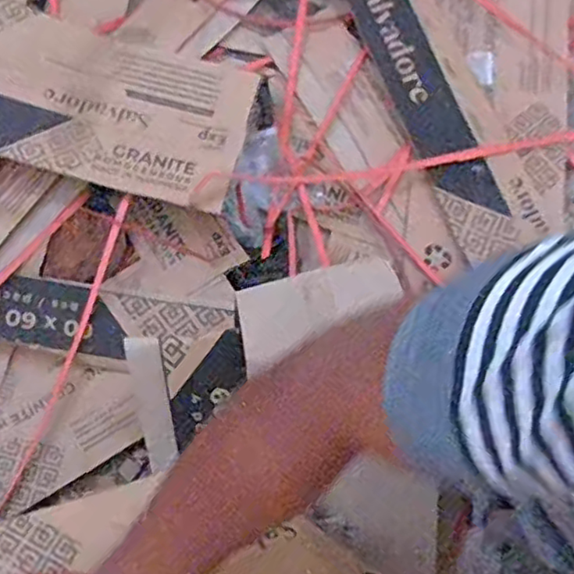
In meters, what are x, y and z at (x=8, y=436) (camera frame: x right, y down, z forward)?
(-0.288, 0.154, 0.605)

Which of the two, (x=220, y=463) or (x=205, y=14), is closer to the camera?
(x=220, y=463)

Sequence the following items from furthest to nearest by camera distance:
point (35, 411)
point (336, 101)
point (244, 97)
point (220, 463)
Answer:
point (336, 101), point (244, 97), point (35, 411), point (220, 463)

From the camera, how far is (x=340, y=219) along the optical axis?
0.719 metres

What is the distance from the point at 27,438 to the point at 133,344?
0.181 metres

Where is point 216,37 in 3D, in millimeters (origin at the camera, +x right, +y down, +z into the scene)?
(-88, -300, 767)

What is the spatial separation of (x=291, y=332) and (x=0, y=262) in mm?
316

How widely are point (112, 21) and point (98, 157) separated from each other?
0.191 metres

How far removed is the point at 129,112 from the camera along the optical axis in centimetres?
66.7

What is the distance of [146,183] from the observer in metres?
0.637

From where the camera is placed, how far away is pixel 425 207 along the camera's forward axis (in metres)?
0.723

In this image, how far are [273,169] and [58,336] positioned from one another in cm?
29.9

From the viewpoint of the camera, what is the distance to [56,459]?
60.4 cm

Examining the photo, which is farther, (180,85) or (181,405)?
(180,85)

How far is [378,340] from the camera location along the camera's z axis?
1.934 feet

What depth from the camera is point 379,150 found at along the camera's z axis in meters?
0.735

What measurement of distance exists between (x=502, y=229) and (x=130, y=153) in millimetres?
408

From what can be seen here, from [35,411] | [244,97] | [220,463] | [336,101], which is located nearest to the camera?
[220,463]

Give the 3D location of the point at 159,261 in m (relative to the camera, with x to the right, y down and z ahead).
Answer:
(-0.142, -0.028, 0.677)

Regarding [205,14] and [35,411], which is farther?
[205,14]

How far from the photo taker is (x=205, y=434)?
0.540 metres

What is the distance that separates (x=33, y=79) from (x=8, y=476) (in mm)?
420

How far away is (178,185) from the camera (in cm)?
64.3
